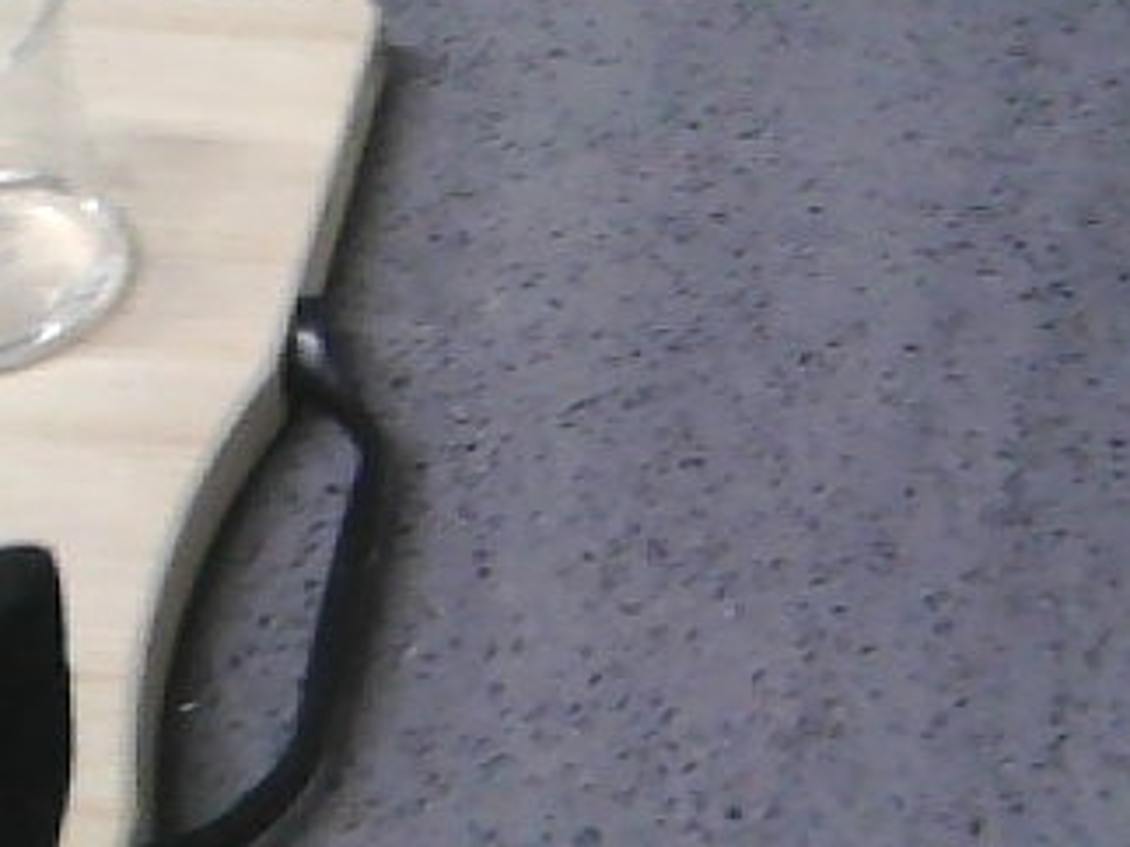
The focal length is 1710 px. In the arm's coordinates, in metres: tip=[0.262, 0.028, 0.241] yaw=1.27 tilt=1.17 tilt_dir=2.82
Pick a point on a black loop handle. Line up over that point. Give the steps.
Black loop handle: pixel (285, 617)
Where the gripper would land: below the image
Offset right in the image ≈ -0.056 m
Offset up in the image ≈ 0.088 m
Image right, in the arm's axes = (cos(yaw), sin(yaw)) = (cos(1.27), sin(1.27)) = (0.296, 0.955)
Image up, in the arm's axes = (-sin(yaw), cos(yaw)) = (-0.955, 0.296)
Move = offset right · image right + offset up · image up = -0.056 · (0.296, 0.955) + 0.088 · (-0.955, 0.296) = (-0.101, -0.027) m
Goal = tip + move = (0.262, 0.028) + (-0.101, -0.027) = (0.161, 0.001) m
Distance to move = √((-0.101)² + (-0.027)²) = 0.105 m
Already lined up (within 0.02 m)? 0.105 ≥ 0.02, so no
